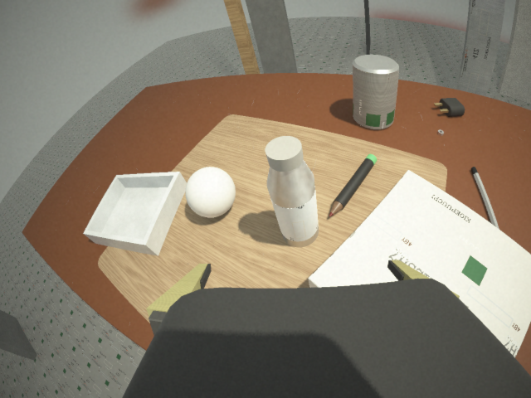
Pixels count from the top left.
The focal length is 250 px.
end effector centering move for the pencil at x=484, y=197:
right 10.9 inches / up 0.3 inches
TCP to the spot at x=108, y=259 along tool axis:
7.1 inches
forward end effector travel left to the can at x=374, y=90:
9.5 inches
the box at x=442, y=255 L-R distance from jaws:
right 6.3 inches
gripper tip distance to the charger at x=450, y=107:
17.3 inches
